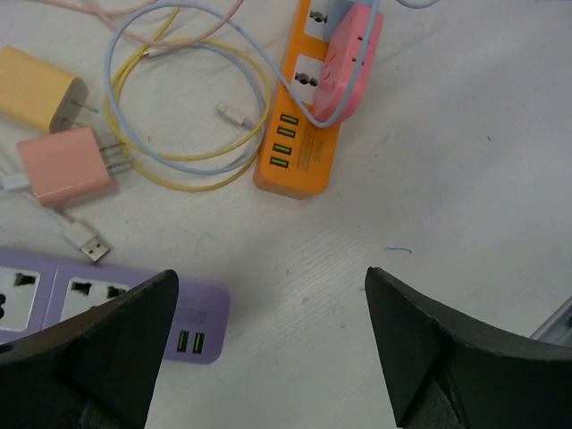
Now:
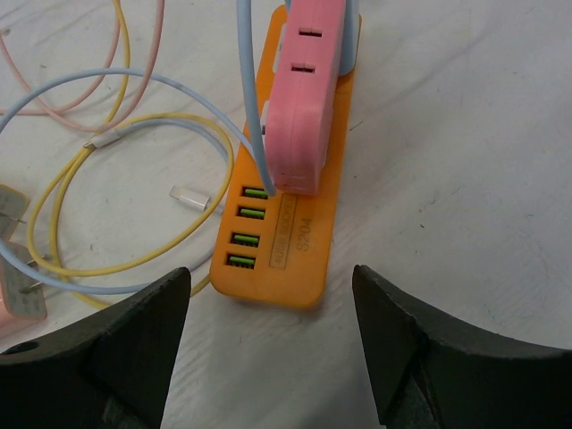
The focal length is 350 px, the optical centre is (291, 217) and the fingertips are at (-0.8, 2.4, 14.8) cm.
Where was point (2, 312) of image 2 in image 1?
[105, 179]
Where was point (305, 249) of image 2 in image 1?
[318, 160]
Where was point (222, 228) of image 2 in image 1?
[267, 140]
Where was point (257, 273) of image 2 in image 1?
[289, 171]
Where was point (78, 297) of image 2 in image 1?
[143, 174]
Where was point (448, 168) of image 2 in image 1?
[396, 121]
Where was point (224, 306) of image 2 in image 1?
[252, 190]
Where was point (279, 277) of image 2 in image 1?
[302, 175]
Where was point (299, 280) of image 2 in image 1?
[314, 178]
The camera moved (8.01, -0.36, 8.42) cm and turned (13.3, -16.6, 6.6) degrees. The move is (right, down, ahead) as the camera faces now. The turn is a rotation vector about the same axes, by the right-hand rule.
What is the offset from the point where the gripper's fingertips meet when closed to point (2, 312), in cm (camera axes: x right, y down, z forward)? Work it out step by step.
In image 1: (105, 179)
Lens distortion: small
With the camera's turn undone = (105, 179) rotated by (-13.3, 16.6, -6.6) degrees = (221, 275)
Disparity in x = 221 - 2 = 219 px
Pixels from centre = 221 - 291 = -70 px
Depth = (focal length · move right - pixels from centre · move ahead) / disparity = (350 · 8.01 - (-70) · 8.42) / 219 = (2803.5 - (-589.4)) / 219 = 3392.9 / 219 = 15.5 cm
Right of the camera ≈ -13.0 cm
Down from the camera ≈ 4.3 cm
From the fingertips = (right, down, depth) - fingertips = (-13.0, 4.3, 15.5) - (-0.8, 2.4, 14.8) = (-12.2, 1.9, 0.7) cm
If I closed now, would that point be between the fingertips? no
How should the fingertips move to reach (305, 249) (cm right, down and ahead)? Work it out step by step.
In image 1: (318, 160)
Lens distortion: small
With the camera's turn undone = (318, 160) rotated by (-13.3, 16.6, -6.6) degrees = (422, 232)
Disparity in x = 422 - 305 = 117 px
Pixels from centre = 422 - 291 = 131 px
Depth = (focal length · move right - pixels from centre · move ahead) / disparity = (350 · 8.01 - 131 · 8.42) / 117 = (2803.5 - 1103.02) / 117 = 1700.48 / 117 = 14.5 cm
Right of the camera = (x - centre x) · depth / focal length = (305 - 291) · 14.5 / 350 = 0.6 cm
Down from the camera = (y - centre y) · depth / focal length = (249 - 217) · 14.5 / 350 = 1.3 cm
From the fingertips = (right, down, depth) - fingertips = (0.6, 1.3, 14.5) - (-0.8, 2.4, 14.8) = (1.4, -1.1, -0.3) cm
If I closed now, would that point be between the fingertips? maybe
